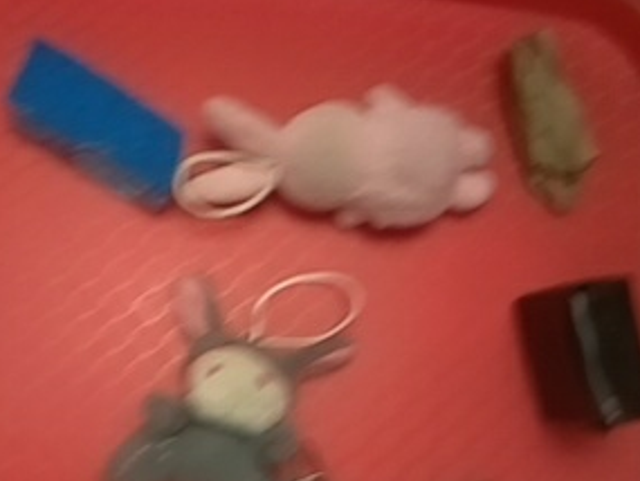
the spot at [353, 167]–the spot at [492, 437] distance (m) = 0.11
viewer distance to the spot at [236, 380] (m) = 0.23
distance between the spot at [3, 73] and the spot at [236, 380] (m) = 0.15
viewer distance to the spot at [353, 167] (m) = 0.26
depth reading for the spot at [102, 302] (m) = 0.26
